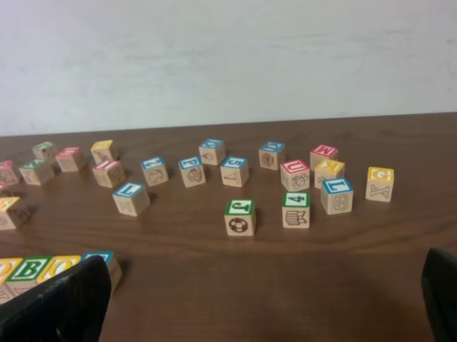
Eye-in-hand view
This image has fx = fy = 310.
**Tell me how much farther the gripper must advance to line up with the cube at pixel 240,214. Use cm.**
21.4 centimetres

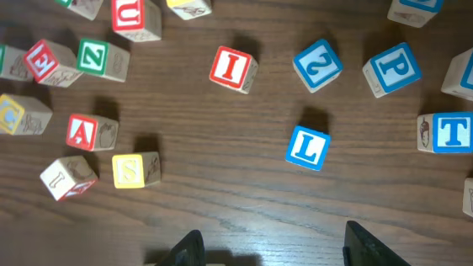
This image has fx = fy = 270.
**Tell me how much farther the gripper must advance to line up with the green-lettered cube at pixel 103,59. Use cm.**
18.2 centimetres

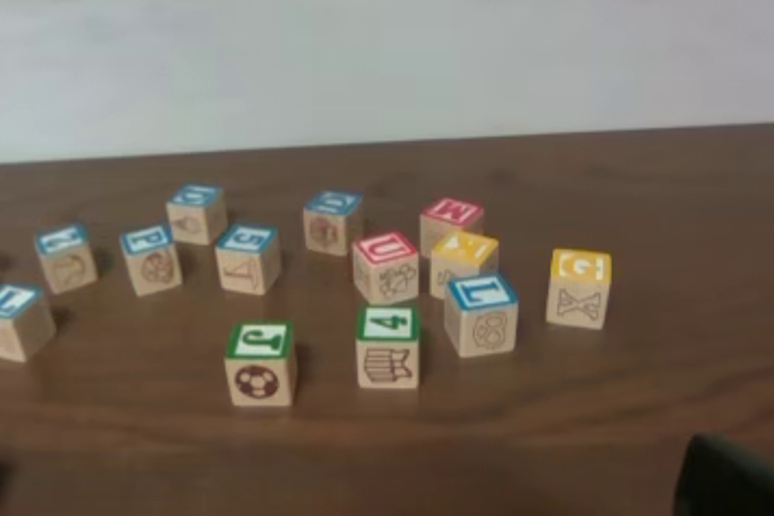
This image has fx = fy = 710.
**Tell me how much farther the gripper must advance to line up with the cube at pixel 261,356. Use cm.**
21.4 centimetres

